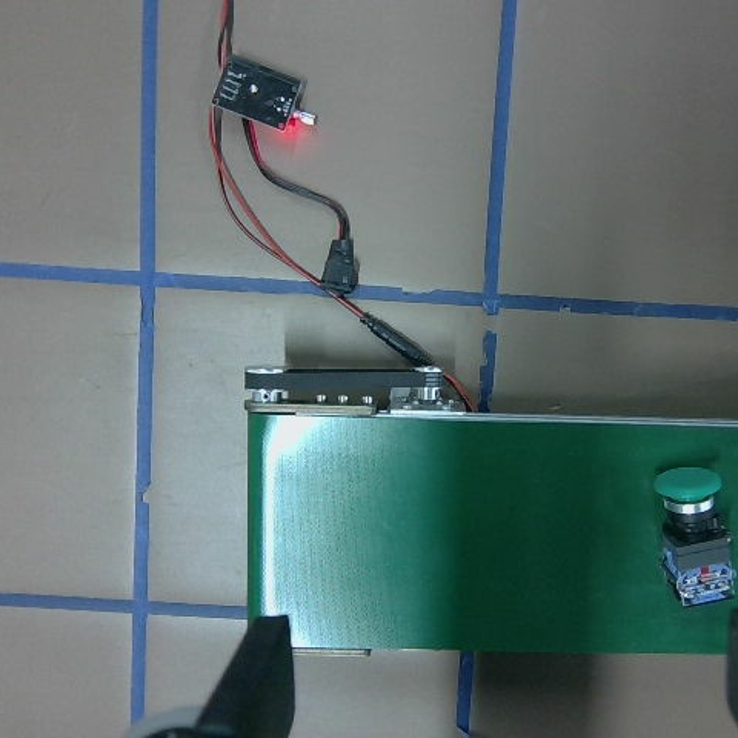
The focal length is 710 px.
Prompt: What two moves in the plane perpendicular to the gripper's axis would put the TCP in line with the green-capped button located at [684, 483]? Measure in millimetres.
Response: Go 129 millimeters to the right and 41 millimeters down.

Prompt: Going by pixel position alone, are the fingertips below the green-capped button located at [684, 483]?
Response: Yes.

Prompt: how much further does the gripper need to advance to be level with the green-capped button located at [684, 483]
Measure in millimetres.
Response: 270 millimeters.

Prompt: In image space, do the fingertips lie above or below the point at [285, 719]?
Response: In the picture, the fingertips are above the point at [285, 719].

